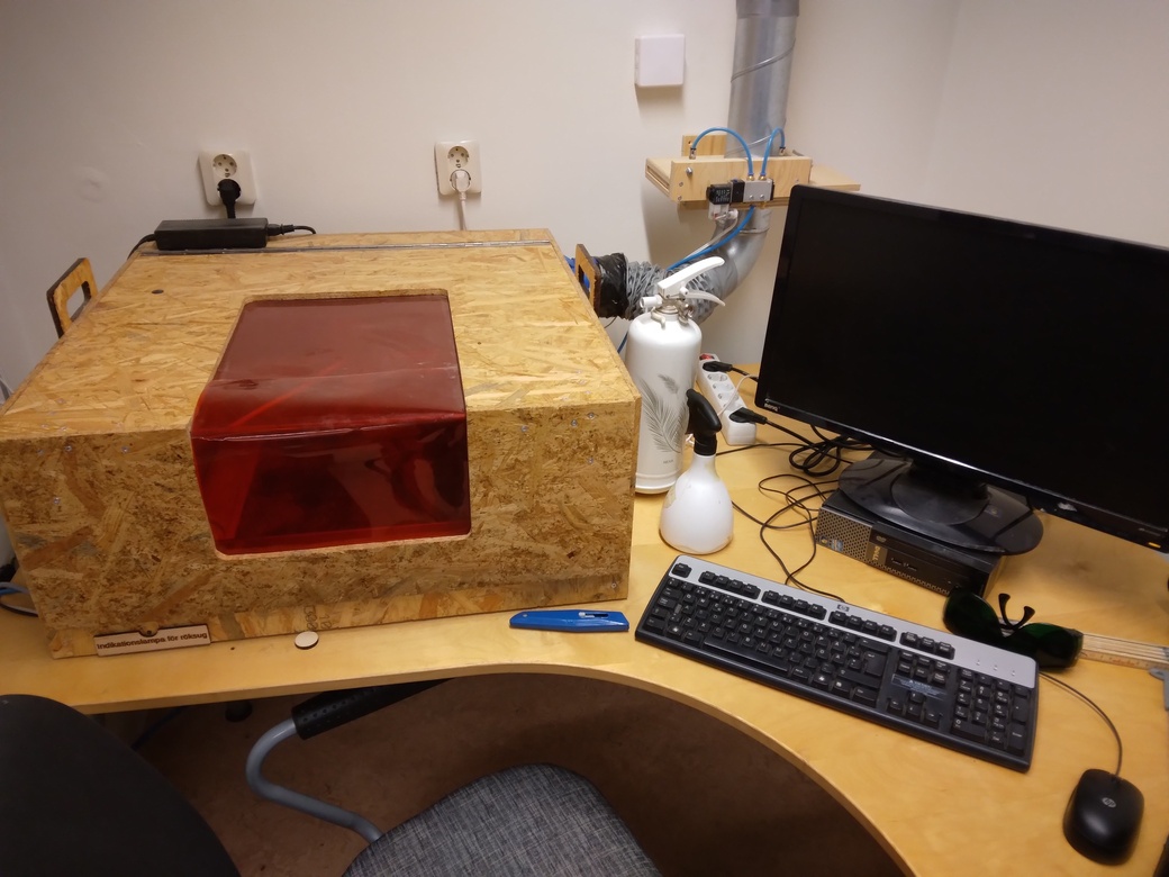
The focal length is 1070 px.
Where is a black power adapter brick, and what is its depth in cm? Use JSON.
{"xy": [211, 234], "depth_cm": 157.4}
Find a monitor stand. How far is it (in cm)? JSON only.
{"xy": [941, 505], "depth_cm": 138.6}
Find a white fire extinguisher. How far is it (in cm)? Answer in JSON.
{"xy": [665, 373], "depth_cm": 143.0}
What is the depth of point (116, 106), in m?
1.60
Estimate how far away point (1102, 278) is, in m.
1.18
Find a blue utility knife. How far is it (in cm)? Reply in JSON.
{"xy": [571, 620], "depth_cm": 128.7}
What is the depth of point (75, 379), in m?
1.19
